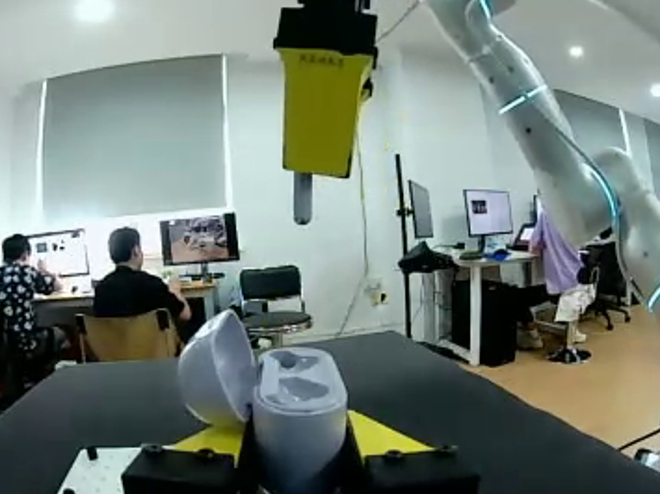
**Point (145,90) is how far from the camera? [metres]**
2.70m

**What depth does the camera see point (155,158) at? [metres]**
2.72m

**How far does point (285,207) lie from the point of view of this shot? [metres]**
2.97m

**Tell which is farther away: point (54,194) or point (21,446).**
point (54,194)

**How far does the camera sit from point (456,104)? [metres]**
3.18m

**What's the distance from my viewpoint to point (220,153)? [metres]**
2.85m

